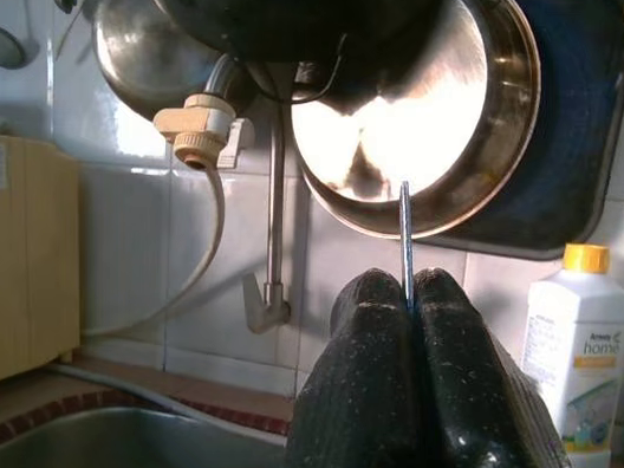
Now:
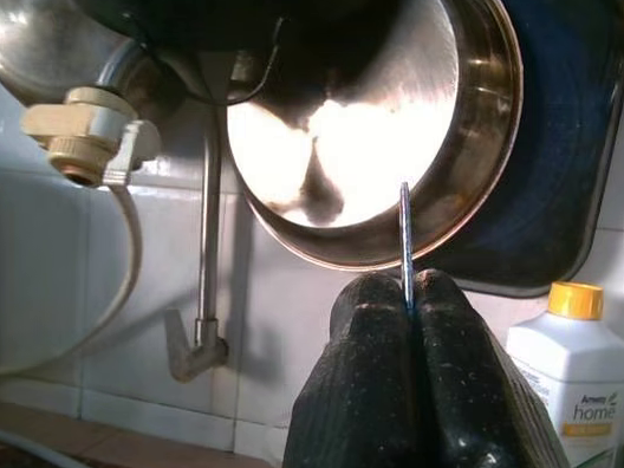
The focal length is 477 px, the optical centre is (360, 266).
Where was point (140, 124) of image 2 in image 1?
[242, 121]
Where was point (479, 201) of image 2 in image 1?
[503, 178]
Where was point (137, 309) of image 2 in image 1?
[213, 276]
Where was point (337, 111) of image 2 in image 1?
[386, 106]
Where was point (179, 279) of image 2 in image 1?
[249, 250]
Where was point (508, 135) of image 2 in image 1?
[528, 122]
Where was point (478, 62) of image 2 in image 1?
[502, 60]
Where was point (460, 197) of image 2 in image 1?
[487, 175]
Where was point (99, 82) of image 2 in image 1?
[207, 89]
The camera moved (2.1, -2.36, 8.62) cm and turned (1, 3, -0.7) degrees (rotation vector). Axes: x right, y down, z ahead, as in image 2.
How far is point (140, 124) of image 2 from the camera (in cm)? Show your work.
In image 1: (242, 121)
Lens distortion: small
With the camera's turn undone = (242, 121) rotated by (-1, -3, 0.7) degrees = (218, 126)
Parallax in x = 218 - 140 = 78 px
Pixels from centre = 218 - 360 = -142 px
Depth = (focal length * move right - pixels from centre * move ahead) / parallax = (477 * 2.1 - (-142) * 8.62) / 78 = (1001.7 - (-1224.04)) / 78 = 2225.74 / 78 = 28.5 cm
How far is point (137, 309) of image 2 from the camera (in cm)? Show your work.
In image 1: (213, 276)
Lens distortion: small
With the camera's turn undone = (213, 276) rotated by (-1, -3, 0.7) degrees = (185, 283)
Parallax in x = 185 - 137 = 48 px
Pixels from centre = 185 - 360 = -175 px
Depth = (focal length * move right - pixels from centre * move ahead) / parallax = (477 * 2.1 - (-175) * 8.62) / 48 = (1001.7 - (-1508.5)) / 48 = 2510.2 / 48 = 52.3 cm
